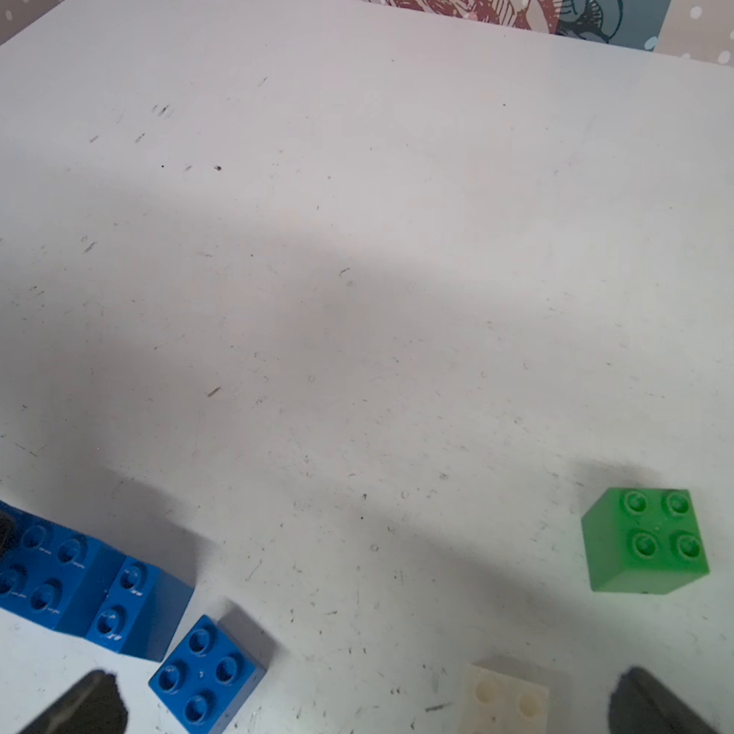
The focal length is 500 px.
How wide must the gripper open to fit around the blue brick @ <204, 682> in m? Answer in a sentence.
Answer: Side to side, the width of the blue brick @ <204, 682> is about 0.03 m.
